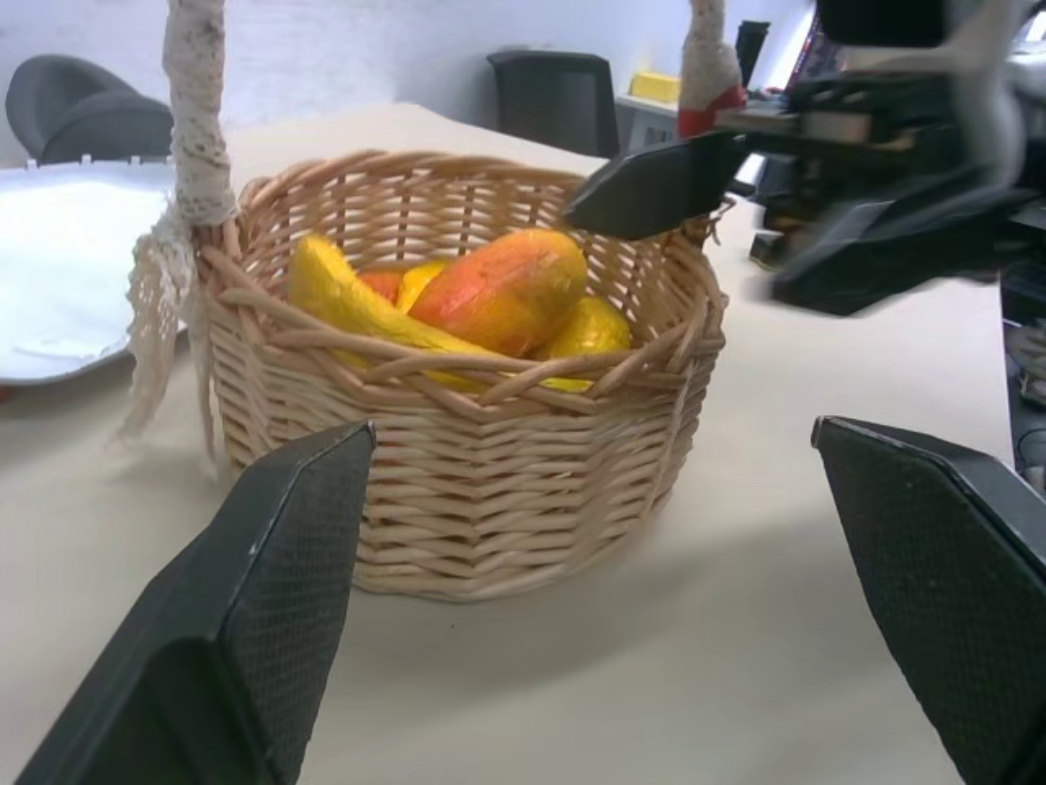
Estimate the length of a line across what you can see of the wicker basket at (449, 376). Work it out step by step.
Real span ≈ 16.7 cm
Edges: (211, 370), (707, 383)
Span in pixels = √((707 − 211)² + (383 − 370)²) = 496 px
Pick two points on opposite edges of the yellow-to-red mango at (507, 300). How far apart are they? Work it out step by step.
Real span ≈ 4.6 cm
Edges: (475, 252), (537, 345)
Span in pixels = √((537 − 475)² + (345 − 252)²) = 112 px
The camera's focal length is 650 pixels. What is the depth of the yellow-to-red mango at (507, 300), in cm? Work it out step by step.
Distance = focal length × real span / span in pixels = 650 × 4.6 / 112 = 26.7 cm
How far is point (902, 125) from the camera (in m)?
0.17
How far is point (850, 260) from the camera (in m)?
0.14
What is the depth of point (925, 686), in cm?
7.4
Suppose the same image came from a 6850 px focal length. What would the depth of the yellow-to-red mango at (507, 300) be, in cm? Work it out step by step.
Distance = focal length × real span / span in pixels = 6850 × 4.6 / 112 = 281.3 cm
